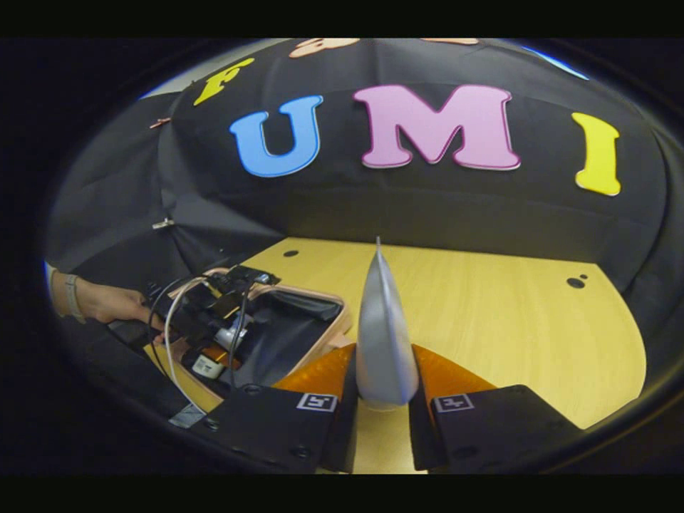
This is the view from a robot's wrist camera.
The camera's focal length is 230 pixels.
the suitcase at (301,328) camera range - 392 mm
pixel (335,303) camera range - 379 mm
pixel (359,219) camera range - 685 mm
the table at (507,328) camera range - 312 mm
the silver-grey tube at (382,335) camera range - 101 mm
